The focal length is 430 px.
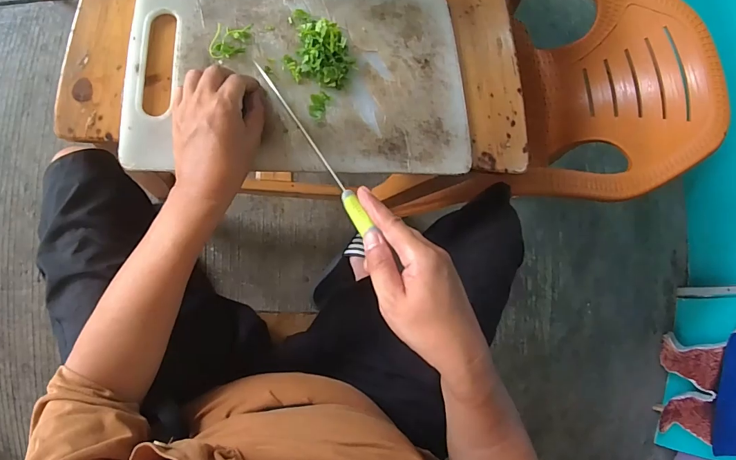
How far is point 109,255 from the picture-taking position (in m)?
0.387

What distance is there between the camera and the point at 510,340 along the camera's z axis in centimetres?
119.2

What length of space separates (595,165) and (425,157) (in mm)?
1135

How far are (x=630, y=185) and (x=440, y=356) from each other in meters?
0.676

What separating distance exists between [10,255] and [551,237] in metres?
1.519

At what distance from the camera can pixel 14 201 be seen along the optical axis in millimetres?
784

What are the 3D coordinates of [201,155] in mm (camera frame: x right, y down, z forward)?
(-146, -65, 349)

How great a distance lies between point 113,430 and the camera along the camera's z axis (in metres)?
0.267

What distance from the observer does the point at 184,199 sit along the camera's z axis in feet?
1.135

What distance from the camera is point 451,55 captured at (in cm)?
50.1

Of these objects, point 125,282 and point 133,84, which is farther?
point 133,84

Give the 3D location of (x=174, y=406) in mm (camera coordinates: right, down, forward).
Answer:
(-178, 177, 357)

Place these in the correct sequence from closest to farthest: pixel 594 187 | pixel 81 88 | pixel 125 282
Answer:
1. pixel 125 282
2. pixel 81 88
3. pixel 594 187

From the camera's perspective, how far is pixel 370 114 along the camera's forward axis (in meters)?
0.461

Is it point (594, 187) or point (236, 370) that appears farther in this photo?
point (594, 187)

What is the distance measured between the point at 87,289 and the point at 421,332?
1.083ft

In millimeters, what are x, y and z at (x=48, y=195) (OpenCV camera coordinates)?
(-355, -32, 379)

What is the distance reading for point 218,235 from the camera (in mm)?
959

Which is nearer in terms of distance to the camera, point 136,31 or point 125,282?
point 125,282

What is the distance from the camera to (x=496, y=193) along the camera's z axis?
1.795ft

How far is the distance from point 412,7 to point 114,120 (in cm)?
38.9

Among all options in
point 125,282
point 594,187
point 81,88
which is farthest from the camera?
point 594,187

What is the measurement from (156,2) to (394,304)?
41.2 centimetres
